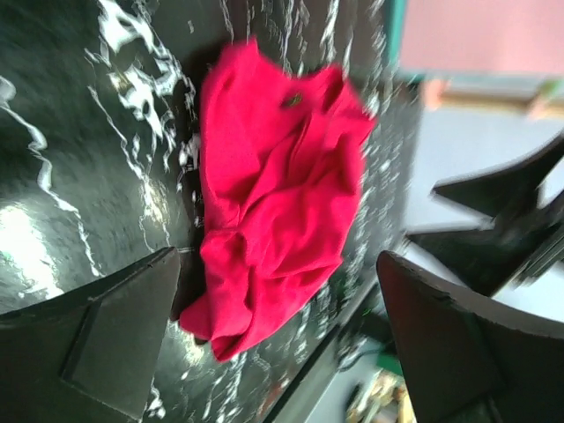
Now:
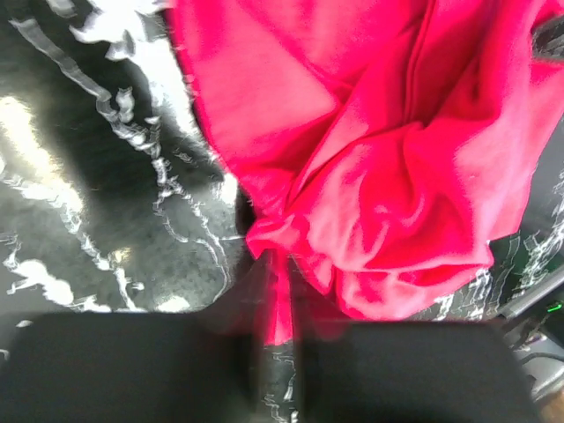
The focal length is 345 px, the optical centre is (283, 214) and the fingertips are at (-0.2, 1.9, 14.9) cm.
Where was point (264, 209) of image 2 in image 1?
[225, 223]
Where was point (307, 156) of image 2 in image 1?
[246, 195]
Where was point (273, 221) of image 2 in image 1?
[227, 233]
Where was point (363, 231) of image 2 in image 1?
[274, 248]
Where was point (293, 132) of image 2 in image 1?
[239, 179]
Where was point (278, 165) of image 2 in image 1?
[233, 197]
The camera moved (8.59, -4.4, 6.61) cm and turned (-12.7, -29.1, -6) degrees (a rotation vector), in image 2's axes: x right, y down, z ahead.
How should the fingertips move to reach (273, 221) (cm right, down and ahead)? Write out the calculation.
Same point in image 1: (227, 233)
Lens distortion: small
With the camera's turn undone = (227, 233) rotated by (12.7, 29.1, 6) degrees = (411, 157)
Parallax in x = 411 - 273 = 138 px
Pixels from centre = 411 - 283 = 128 px
Depth = (focal length × move right - pixels from centre × move ahead) / parallax = (345 × 8.59 - 128 × 6.61) / 138 = (2963.55 - 846.08) / 138 = 2117.47 / 138 = 15.3 cm
Right of the camera = (x - centre x) × depth / focal length = (273 - 283) × 15.3 / 345 = -0.4 cm
Down from the camera = (y - centre y) × depth / focal length = (221 - 214) × 15.3 / 345 = 0.3 cm
Offset = (right, down, depth) - fingertips = (-0.4, 0.3, 15.3) - (-0.2, 1.9, 14.9) = (-0.2, -1.6, 0.4) cm
Between the fingers? maybe
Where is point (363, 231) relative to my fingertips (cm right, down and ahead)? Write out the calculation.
Same point in image 1: (274, 248)
Lens distortion: small
With the camera's turn undone = (274, 248) rotated by (12.7, 29.1, 6) degrees = (464, 178)
Parallax in x = 464 - 363 = 101 px
Pixels from centre = 464 - 283 = 181 px
Depth = (focal length × move right - pixels from centre × move ahead) / parallax = (345 × 8.59 - 181 × 6.61) / 101 = (2963.55 - 1196.41) / 101 = 1767.14 / 101 = 17.5 cm
Right of the camera = (x - centre x) × depth / focal length = (363 - 283) × 17.5 / 345 = 4.1 cm
Down from the camera = (y - centre y) × depth / focal length = (231 - 214) × 17.5 / 345 = 0.9 cm
Offset = (right, down, depth) - fingertips = (4.1, 0.9, 17.5) - (-0.2, 1.9, 14.9) = (4.3, -1.0, 2.6) cm
Between the fingers? no
